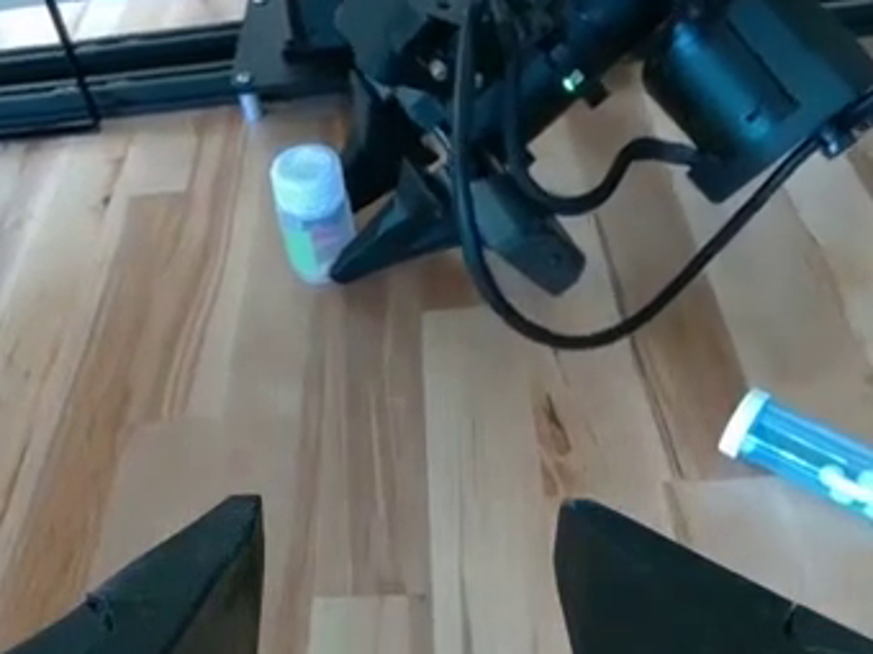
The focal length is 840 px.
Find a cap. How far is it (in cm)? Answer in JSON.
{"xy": [306, 170], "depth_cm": 36.5}
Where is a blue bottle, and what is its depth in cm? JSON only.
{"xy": [792, 447], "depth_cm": 29.4}
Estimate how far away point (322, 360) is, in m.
0.373
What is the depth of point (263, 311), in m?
0.398
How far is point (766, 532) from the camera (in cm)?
29.1
